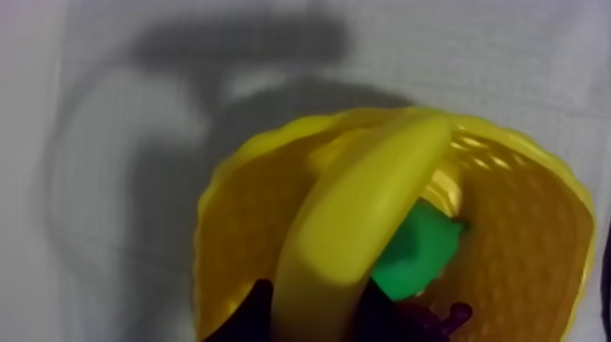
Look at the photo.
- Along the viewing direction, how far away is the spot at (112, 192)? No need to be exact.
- 28 centimetres.
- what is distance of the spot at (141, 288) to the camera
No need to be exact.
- 29 centimetres.
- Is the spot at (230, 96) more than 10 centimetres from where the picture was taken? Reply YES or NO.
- YES.
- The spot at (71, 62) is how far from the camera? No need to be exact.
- 27 centimetres.
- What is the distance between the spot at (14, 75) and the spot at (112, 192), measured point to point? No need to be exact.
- 16 centimetres.
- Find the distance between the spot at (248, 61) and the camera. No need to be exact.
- 25 centimetres.
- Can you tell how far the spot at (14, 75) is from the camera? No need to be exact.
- 24 centimetres.
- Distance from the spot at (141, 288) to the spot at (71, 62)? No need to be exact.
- 23 centimetres.
